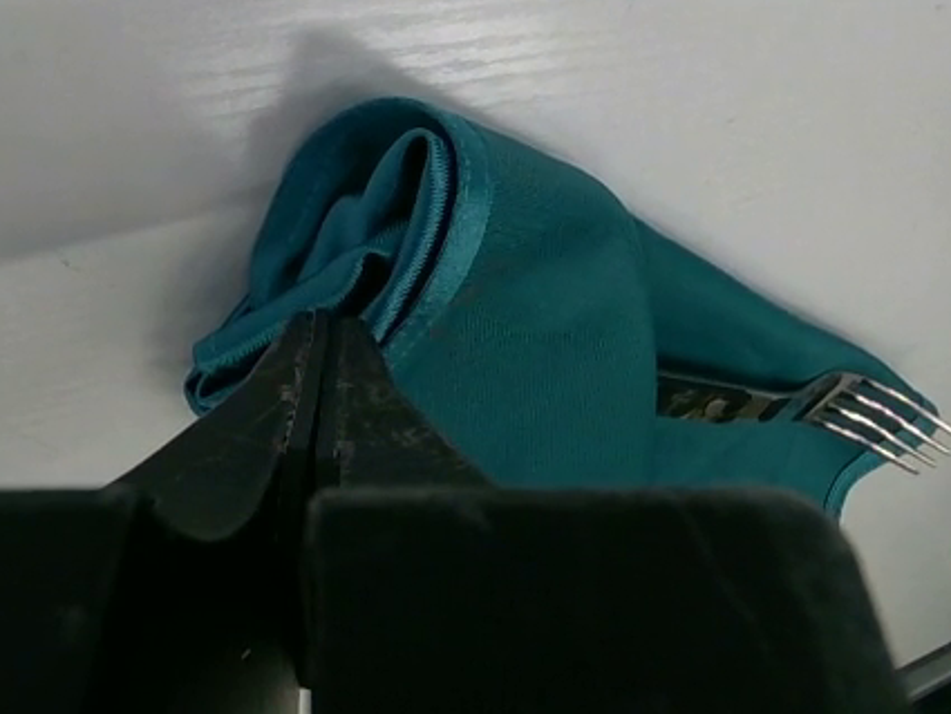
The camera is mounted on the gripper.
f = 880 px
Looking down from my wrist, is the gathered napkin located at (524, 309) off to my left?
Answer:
no
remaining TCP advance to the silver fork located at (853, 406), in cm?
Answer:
5.4 cm
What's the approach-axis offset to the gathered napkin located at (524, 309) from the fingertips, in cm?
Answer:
2.9 cm
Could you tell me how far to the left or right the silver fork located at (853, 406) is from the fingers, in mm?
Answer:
right by 167 mm
